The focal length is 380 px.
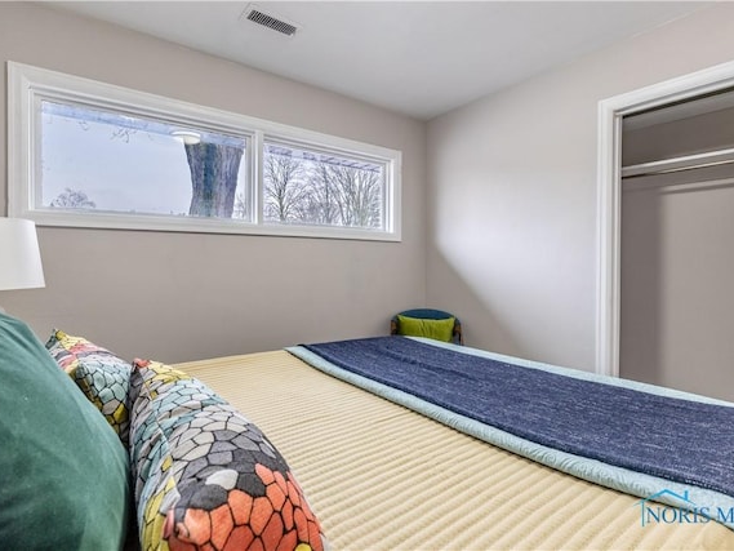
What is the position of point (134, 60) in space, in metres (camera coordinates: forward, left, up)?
(2.29, 1.39, 1.29)

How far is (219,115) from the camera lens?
2.58 metres

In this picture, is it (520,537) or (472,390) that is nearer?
(520,537)

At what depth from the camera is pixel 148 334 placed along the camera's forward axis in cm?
236

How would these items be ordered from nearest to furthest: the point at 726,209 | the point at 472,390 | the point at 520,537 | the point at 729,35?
the point at 520,537
the point at 472,390
the point at 729,35
the point at 726,209

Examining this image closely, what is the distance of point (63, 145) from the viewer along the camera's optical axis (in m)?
2.20

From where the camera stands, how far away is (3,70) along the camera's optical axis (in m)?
1.96

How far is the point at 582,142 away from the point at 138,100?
2.85 meters

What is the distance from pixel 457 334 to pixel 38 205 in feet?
9.94

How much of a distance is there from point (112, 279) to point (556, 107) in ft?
10.3

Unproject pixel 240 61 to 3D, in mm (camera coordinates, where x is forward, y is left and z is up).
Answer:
(2629, 869, 1471)

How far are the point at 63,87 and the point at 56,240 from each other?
0.85 meters

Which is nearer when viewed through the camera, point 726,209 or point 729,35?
point 729,35

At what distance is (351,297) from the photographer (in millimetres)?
3245

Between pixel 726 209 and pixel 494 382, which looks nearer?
pixel 494 382

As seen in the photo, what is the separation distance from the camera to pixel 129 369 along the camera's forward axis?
1.07 meters

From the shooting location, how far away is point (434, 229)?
367cm

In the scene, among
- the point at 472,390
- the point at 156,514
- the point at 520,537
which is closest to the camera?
the point at 156,514

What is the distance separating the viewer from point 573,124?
2.65 m

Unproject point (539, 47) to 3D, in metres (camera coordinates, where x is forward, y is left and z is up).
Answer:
(2.47, -1.11, 1.47)

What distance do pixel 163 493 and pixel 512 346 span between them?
288cm

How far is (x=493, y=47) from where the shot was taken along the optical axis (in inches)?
97.2

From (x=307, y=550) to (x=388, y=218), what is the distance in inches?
126
